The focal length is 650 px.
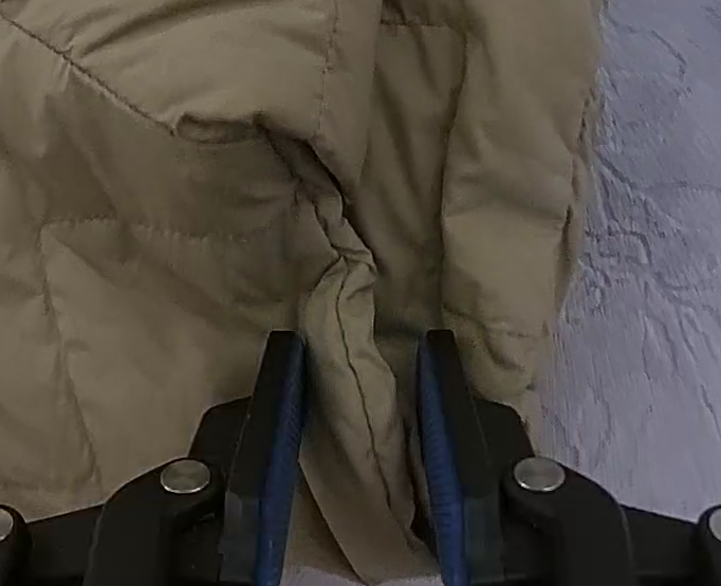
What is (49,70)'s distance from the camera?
89 millimetres

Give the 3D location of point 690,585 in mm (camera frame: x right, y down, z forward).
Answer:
(40, 38, 68)

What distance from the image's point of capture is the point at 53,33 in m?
0.09

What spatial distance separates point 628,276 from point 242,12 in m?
0.12

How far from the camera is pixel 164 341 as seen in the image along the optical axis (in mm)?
102

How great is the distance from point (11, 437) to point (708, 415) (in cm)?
16.1

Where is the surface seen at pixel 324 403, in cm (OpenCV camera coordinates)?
(-0.6, 1.8, 10.6)

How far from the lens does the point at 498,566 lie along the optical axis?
0.07 m

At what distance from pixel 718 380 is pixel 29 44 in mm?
172

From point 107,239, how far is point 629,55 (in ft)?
0.45

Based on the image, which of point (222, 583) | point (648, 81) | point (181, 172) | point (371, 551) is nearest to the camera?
point (222, 583)

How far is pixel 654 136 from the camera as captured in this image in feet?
0.51

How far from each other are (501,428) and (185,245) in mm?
54

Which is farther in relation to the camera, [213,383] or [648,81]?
[648,81]

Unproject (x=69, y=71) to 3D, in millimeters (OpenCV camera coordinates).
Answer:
(-45, -32, 88)

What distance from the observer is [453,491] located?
0.08 meters

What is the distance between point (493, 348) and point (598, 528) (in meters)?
0.05

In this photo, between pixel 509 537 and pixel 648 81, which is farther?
pixel 648 81

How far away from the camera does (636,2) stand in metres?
0.15

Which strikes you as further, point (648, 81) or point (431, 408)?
point (648, 81)

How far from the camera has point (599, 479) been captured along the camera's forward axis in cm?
15.9

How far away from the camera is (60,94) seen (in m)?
0.09

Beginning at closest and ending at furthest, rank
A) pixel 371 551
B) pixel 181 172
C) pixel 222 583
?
pixel 222 583, pixel 181 172, pixel 371 551
